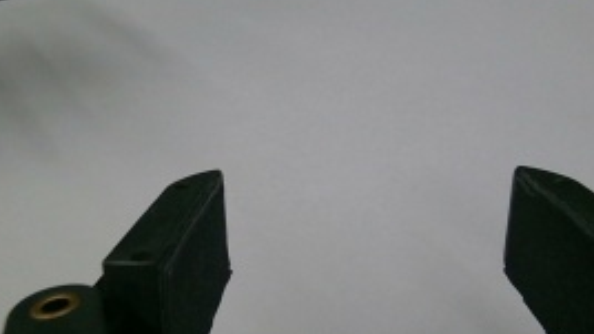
1. The point at x=453, y=220 is how far from the camera?
A: 4.4 in
B: 8.3 in
C: 2.4 in
B
2. The point at x=539, y=85 is how far from the camera?
A: 5.9 in
B: 11.0 in
B
3. The point at x=109, y=89 is how far from the camera?
A: 12.3 in
B: 23.9 in
C: 6.4 in
D: 3.3 in
A
4. The point at x=575, y=147 is how far from the camera?
A: 9.4 in
B: 20.9 in
C: 14.0 in
D: 31.3 in
A
5. The point at x=180, y=164 is how far from the camera?
A: 18.2 in
B: 3.0 in
C: 10.0 in
D: 5.5 in
C
